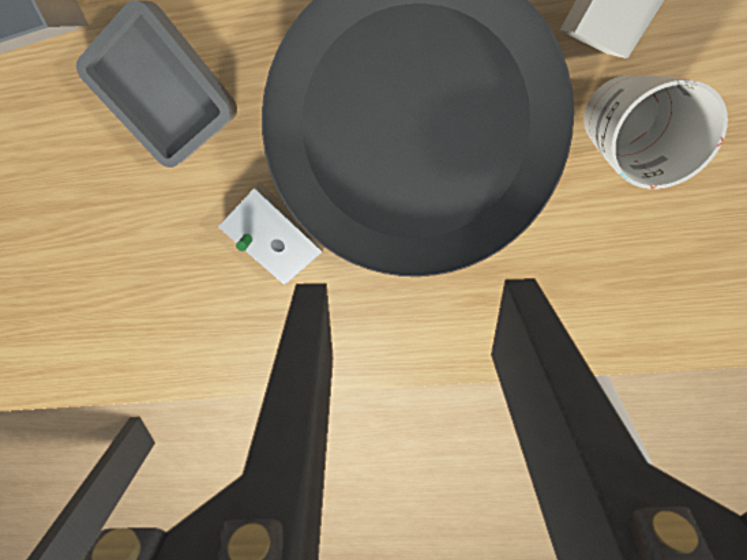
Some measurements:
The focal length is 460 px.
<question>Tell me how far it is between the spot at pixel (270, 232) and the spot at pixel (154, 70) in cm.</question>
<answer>11.7</answer>
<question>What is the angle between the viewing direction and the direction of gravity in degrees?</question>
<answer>31</answer>
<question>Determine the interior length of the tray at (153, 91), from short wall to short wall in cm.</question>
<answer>6.5</answer>
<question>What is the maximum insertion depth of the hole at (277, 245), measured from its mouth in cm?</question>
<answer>0.5</answer>
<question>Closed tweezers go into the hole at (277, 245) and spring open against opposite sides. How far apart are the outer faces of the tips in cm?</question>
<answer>1.0</answer>
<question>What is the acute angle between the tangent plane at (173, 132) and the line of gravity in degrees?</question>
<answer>90</answer>
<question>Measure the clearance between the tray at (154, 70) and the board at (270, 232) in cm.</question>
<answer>4.0</answer>
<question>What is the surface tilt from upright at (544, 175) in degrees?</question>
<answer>39</answer>
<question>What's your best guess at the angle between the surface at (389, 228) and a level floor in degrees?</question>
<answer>2</answer>
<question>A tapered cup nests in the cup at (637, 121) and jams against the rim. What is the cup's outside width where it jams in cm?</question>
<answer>4.6</answer>
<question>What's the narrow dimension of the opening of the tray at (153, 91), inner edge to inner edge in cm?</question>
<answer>5.2</answer>
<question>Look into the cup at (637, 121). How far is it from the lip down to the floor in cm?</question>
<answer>5.7</answer>
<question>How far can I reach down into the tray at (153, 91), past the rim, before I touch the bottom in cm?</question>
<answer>0.8</answer>
